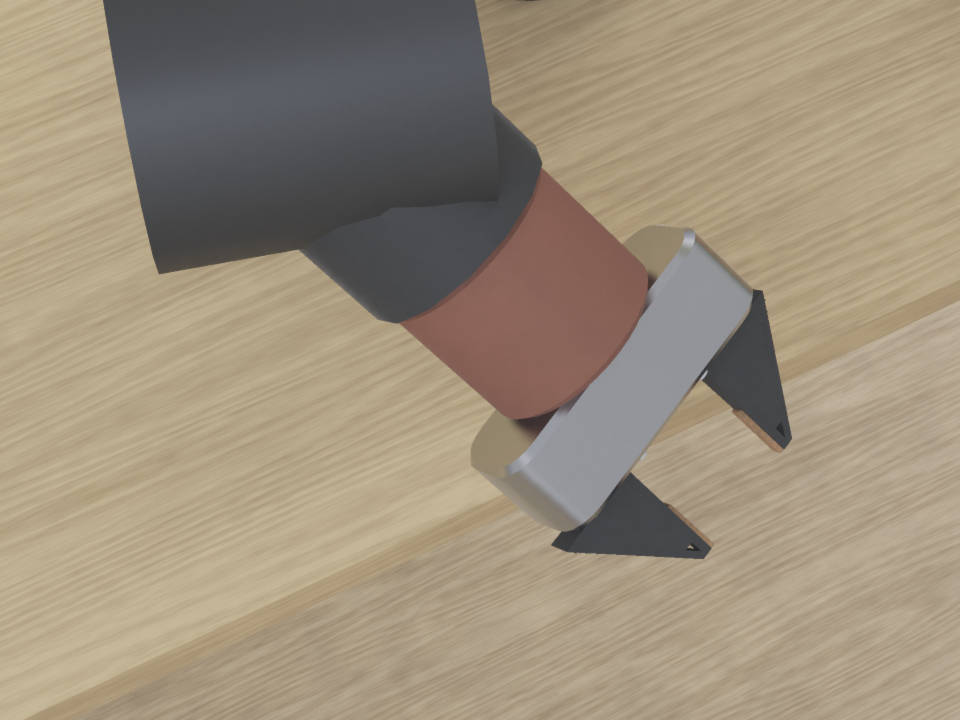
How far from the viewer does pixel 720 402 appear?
915 millimetres

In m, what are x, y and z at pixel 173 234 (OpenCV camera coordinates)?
(-0.091, -0.037, 0.658)

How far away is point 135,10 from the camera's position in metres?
0.643

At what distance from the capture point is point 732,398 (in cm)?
75.6

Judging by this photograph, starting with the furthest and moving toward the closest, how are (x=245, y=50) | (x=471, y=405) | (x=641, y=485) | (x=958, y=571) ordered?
(x=958, y=571) > (x=471, y=405) > (x=641, y=485) > (x=245, y=50)

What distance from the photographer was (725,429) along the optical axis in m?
1.866

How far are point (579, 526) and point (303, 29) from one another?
0.623ft

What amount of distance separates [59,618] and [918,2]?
45.6 centimetres

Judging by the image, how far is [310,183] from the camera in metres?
0.653

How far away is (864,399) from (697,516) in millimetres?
180

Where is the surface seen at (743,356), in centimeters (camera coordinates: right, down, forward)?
(9.0, -0.1, 75.6)

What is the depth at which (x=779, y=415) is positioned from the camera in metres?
0.766

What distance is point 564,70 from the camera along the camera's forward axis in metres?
0.963

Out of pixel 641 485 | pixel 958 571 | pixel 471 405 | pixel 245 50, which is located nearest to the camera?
pixel 245 50

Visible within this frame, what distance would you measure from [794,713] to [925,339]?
0.354 meters

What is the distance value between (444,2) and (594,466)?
0.163 meters

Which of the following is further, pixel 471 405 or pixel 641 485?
pixel 471 405

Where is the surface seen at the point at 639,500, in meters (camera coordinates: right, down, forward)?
(0.054, 0.047, 0.746)

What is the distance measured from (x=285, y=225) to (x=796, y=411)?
1254 millimetres

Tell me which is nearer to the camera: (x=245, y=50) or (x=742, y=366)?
(x=245, y=50)

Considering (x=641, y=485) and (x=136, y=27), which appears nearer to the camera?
(x=136, y=27)

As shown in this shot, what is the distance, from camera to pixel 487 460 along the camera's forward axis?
2.386 ft

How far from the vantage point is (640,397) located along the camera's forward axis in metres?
0.722
